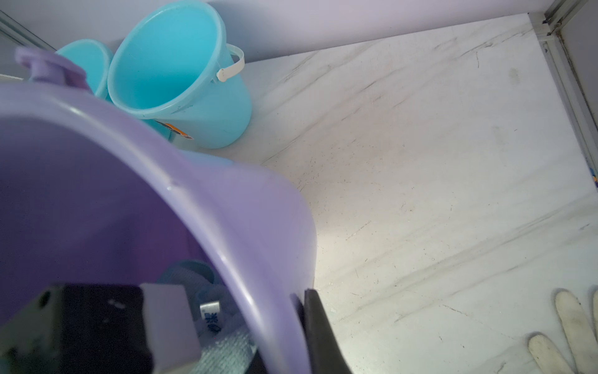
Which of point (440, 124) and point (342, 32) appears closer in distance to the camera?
point (440, 124)

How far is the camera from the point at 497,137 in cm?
36.5

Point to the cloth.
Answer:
(226, 353)

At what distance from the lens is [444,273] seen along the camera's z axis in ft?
1.080

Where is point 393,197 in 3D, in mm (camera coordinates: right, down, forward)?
(177, 24, 377)

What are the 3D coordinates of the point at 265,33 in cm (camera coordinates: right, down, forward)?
(-6.9, -32.6, 49.0)

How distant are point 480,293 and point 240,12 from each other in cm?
64.9

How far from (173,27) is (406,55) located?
46.9 centimetres

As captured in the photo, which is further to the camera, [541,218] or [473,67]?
[473,67]

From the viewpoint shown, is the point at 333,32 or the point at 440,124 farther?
the point at 333,32

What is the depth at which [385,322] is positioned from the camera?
0.329m

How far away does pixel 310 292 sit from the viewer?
83 mm

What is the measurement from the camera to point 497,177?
34.9 centimetres

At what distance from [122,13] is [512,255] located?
852mm

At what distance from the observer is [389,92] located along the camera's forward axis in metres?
0.434

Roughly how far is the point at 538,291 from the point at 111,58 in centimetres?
76.9

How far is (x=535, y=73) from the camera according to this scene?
0.379 m

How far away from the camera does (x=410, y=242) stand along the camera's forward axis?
13.82 inches
